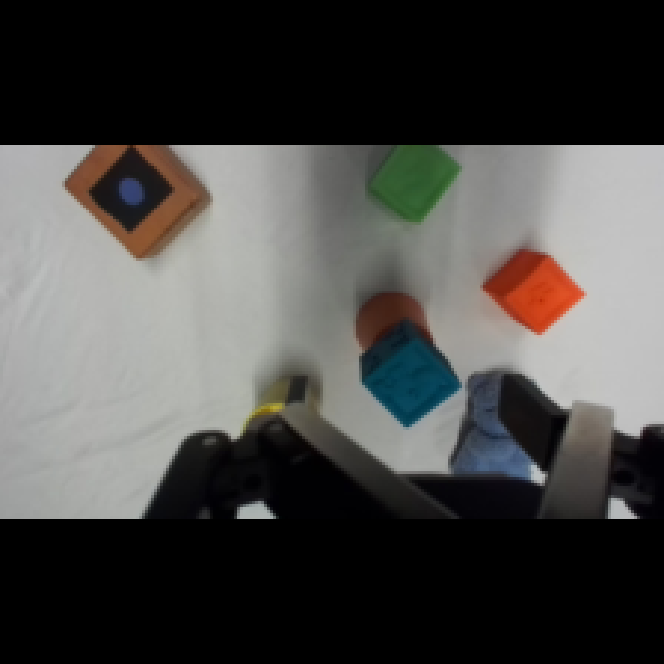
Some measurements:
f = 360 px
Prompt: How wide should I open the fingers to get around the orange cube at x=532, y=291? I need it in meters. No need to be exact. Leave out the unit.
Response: 0.07

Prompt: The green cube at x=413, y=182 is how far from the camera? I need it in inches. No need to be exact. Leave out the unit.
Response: 12

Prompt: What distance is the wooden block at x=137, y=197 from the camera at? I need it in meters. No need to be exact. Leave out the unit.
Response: 0.32

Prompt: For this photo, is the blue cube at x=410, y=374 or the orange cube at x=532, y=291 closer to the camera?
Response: blue cube

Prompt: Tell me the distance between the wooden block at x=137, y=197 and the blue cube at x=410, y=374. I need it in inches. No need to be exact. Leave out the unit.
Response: 11

